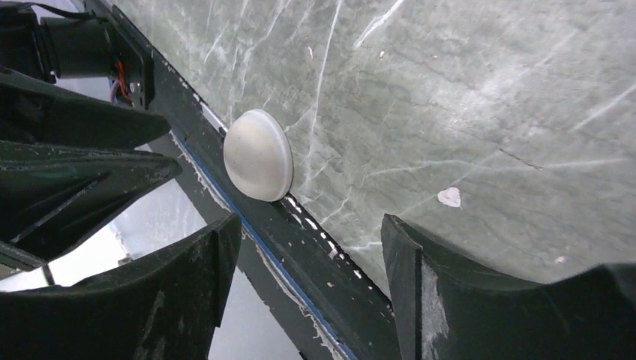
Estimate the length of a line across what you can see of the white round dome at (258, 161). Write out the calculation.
Actual span ≈ 6.3 cm
Edge pixels: (247, 111), (267, 201)
Apparent span = √((267 - 247)² + (201 - 111)²) = 92 px
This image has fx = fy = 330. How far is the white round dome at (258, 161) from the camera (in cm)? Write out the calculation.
Distance from the camera = focal length · actual span / apparent span = 330 · 6.3 / 92 = 22.6 cm
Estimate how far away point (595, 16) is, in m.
0.092
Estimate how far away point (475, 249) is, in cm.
13.5
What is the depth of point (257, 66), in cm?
20.9
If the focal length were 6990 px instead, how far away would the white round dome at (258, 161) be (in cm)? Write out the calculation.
Distance from the camera = focal length · actual span / apparent span = 6990 · 6.3 / 92 = 478.7 cm
